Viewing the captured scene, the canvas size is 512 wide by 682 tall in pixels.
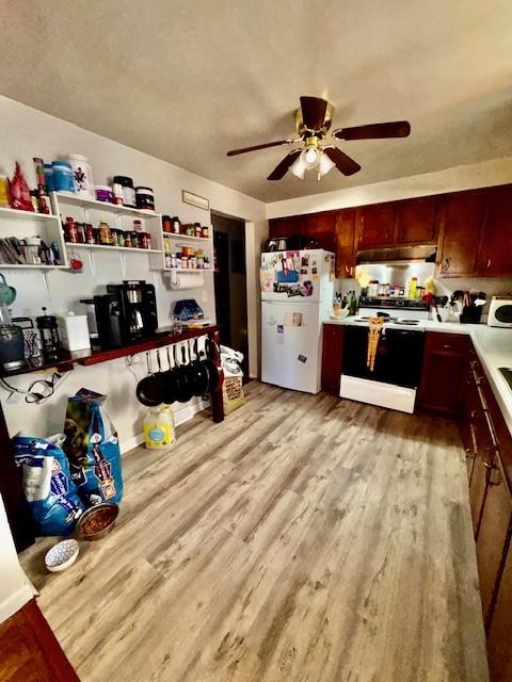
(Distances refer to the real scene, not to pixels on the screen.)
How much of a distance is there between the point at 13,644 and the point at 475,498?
2.11 metres

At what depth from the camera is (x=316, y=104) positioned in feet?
4.22

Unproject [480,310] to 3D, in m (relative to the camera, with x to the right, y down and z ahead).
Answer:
(2.23, -0.30, 2.74)

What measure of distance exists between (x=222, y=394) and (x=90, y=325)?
4.23ft

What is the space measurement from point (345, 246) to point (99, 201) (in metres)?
2.53

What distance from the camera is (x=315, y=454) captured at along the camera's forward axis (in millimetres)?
2215

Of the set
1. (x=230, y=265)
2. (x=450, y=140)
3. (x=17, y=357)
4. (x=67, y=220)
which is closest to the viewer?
(x=17, y=357)

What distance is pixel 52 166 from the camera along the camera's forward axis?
5.30ft

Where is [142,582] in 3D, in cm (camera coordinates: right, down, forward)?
(-53, 114, 130)

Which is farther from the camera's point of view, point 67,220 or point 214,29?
point 67,220

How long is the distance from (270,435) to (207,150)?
7.91ft

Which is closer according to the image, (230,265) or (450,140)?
(450,140)

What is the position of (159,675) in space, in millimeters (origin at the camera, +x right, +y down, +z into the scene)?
(-345, 1194, 985)

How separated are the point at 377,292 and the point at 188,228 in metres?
2.25

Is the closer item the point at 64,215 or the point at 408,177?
the point at 64,215

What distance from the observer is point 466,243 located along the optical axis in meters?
2.62

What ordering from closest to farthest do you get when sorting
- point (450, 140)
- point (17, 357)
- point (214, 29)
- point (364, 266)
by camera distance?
point (214, 29) < point (17, 357) < point (450, 140) < point (364, 266)

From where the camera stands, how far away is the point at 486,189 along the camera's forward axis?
97.7 inches

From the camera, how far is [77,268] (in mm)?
1815

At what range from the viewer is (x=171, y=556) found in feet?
4.66

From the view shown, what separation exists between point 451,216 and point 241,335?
308cm

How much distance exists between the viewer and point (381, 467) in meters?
2.06

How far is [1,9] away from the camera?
3.28 ft
